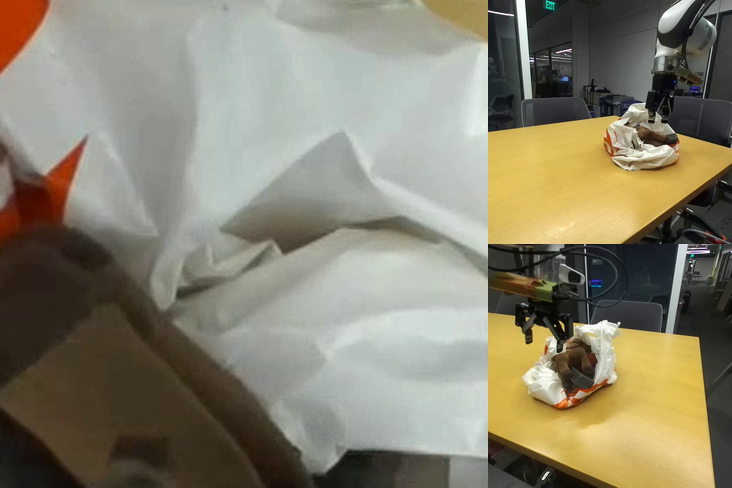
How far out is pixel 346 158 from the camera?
0.772ft

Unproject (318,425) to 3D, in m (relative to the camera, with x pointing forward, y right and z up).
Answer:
(0.233, 0.014, -0.035)

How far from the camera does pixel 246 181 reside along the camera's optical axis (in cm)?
23.5

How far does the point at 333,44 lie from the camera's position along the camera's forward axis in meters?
0.229

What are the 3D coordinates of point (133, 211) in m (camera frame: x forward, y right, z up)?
(0.236, -0.021, 0.006)

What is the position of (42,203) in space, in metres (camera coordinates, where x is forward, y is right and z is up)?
(0.246, -0.040, 0.008)

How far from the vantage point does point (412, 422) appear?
23.2 cm

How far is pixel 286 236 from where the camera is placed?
0.250 metres

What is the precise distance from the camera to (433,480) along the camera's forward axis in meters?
0.242

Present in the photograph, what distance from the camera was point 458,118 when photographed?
0.235 meters

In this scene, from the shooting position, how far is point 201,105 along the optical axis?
23.0cm

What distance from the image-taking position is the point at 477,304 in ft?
0.769

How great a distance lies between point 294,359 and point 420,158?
0.046m

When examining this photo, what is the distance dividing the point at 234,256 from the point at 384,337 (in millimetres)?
35
